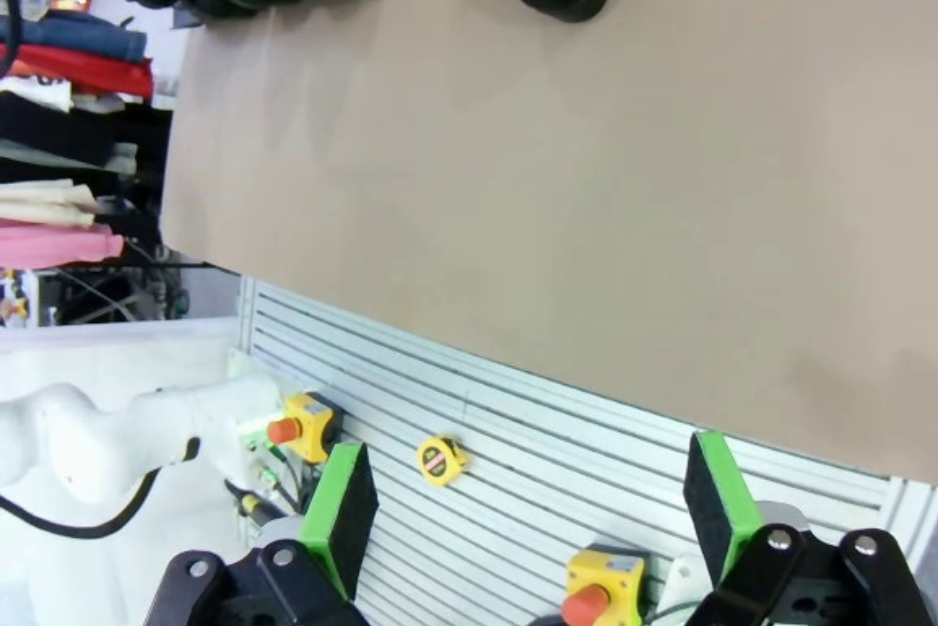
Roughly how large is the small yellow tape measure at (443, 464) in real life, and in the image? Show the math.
True span ≈ 5.6 cm
Opposite edges: (431, 438), (451, 479)
Apparent span = √((451 − 431)² + (479 − 438)²) = 46 px
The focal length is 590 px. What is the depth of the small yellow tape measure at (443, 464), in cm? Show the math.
Distance from the camera = focal length × true span ÷ apparent span = 590 × 5.6 ÷ 46 = 71.8 cm
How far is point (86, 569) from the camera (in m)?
1.512
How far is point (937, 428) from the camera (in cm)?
31.2
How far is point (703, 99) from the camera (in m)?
0.397
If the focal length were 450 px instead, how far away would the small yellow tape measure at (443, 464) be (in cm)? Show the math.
Distance from the camera = focal length × true span ÷ apparent span = 450 × 5.6 ÷ 46 = 54.8 cm
